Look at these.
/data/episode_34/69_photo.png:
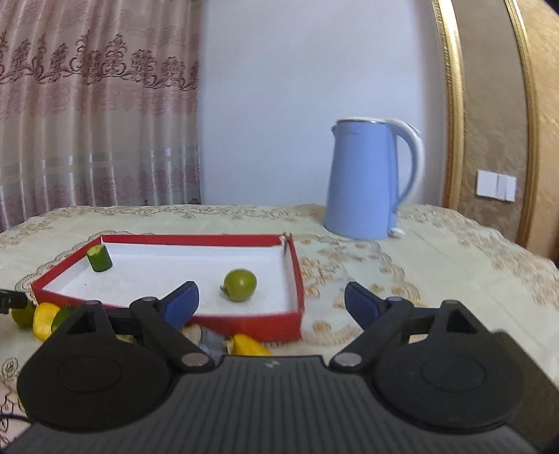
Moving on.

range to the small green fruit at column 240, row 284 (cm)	26.6
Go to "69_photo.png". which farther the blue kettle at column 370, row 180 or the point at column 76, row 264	blue kettle at column 370, row 180
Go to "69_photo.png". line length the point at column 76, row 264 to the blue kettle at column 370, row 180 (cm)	51.2
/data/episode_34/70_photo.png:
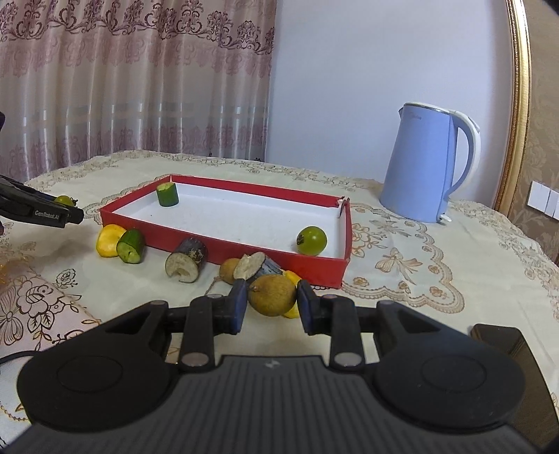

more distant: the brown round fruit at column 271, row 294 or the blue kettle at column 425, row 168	blue kettle
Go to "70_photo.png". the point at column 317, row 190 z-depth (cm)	55.9
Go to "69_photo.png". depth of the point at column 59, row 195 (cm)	79.4
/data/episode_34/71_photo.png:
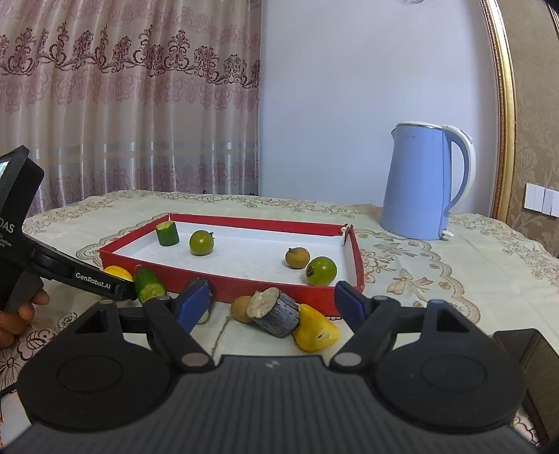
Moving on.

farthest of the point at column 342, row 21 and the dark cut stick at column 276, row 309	point at column 342, row 21
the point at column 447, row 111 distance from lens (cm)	80.5
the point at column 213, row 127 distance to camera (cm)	129.2
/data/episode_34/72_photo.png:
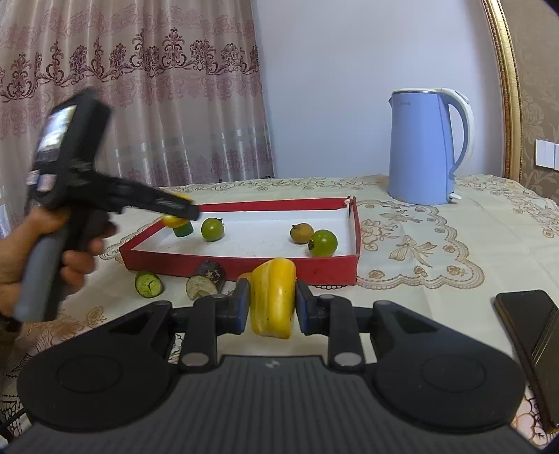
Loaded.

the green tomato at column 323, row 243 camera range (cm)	29.6
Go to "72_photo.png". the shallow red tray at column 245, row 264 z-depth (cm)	26.8
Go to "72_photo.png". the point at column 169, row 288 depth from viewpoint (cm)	28.6
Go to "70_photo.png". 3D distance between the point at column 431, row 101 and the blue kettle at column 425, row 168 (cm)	67.5
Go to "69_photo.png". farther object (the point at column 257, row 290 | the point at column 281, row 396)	point at column 257, row 290
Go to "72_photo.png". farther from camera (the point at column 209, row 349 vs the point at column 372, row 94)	point at column 372, row 94
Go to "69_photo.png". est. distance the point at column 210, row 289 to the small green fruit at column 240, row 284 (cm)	5.6
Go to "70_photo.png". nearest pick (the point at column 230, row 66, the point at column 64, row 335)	point at column 64, row 335
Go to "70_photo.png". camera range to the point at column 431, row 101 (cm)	83.9
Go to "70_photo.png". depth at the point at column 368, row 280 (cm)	27.1
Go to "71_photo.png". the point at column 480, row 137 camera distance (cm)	72.6
